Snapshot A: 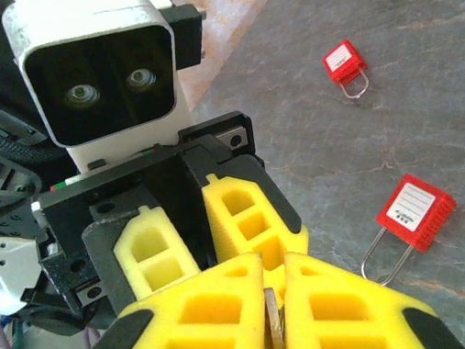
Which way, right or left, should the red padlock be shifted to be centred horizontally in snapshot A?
Left

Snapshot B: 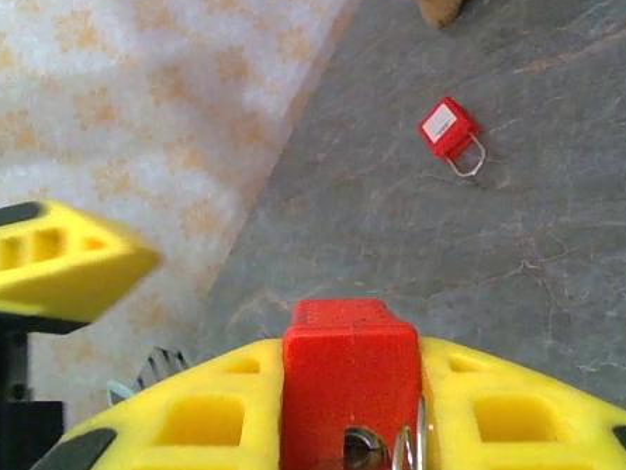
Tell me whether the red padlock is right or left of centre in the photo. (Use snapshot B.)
Right

